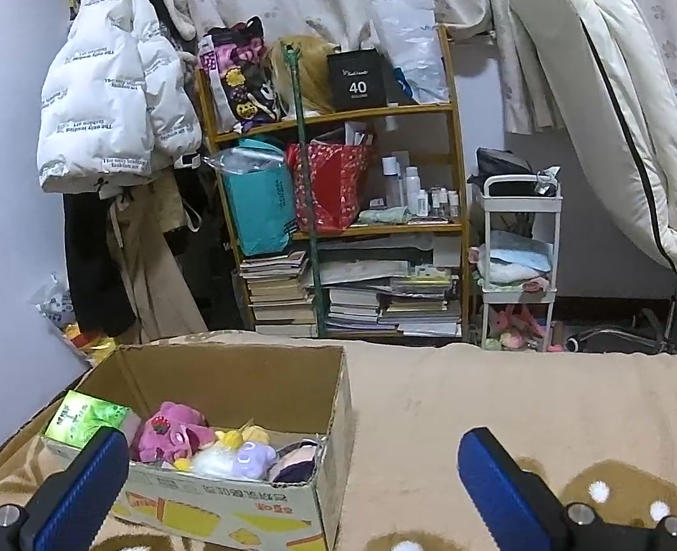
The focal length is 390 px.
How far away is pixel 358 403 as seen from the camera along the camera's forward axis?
425 millimetres

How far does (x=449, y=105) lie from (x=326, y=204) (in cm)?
43.2

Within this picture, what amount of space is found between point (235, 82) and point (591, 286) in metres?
1.37

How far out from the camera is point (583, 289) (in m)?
1.27

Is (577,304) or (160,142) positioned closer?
(160,142)

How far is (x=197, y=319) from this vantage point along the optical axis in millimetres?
1185

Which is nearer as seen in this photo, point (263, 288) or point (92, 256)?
point (92, 256)

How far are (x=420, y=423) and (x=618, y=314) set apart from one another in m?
1.30

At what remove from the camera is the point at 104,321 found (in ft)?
3.39

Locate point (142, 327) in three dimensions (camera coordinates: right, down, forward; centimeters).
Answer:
(-62.3, 15.7, 113.7)

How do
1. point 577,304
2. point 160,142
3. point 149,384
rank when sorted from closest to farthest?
point 149,384 < point 160,142 < point 577,304

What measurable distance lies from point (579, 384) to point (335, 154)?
0.82 meters

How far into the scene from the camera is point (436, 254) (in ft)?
3.79

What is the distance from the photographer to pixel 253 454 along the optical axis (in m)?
0.27

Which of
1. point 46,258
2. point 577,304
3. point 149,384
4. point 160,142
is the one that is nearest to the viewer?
point 149,384

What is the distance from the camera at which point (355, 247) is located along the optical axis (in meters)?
1.17

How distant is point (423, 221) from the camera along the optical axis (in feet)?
3.53

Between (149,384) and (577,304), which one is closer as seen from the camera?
(149,384)

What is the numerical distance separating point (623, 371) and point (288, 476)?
43.7cm

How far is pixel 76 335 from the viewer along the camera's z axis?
1.02 m

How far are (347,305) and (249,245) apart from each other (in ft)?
1.12

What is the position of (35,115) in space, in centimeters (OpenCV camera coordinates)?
(-101.0, -59.4, 97.6)

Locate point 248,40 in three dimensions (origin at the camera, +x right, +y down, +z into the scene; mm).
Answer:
(-228, -667, 944)
